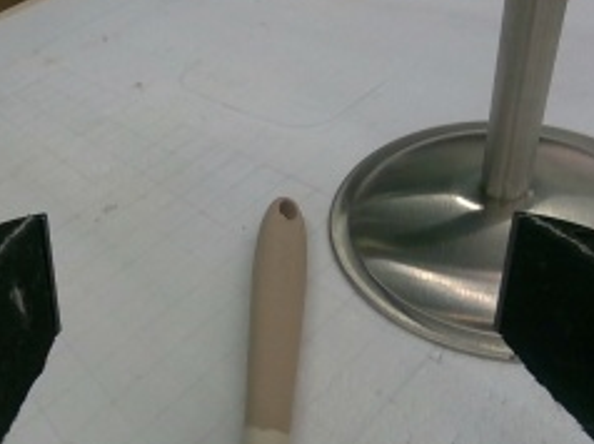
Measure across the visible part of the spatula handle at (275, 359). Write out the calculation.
Actual size ~ 1.9 cm
Opposite edges: (249, 358), (299, 361)
Apparent size = sqrt((299 - 249)**2 + (361 - 358)**2) = 50 px
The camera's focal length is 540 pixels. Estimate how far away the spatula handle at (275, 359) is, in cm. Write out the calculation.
Depth = focal length * actual size / apparent size = 540 * 1.9 / 50 = 20.5 cm
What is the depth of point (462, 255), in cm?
22.1
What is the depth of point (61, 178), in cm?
34.2
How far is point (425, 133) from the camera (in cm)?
29.0
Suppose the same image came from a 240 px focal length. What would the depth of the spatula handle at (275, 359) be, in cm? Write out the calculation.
Depth = focal length * actual size / apparent size = 240 * 1.9 / 50 = 9.1 cm
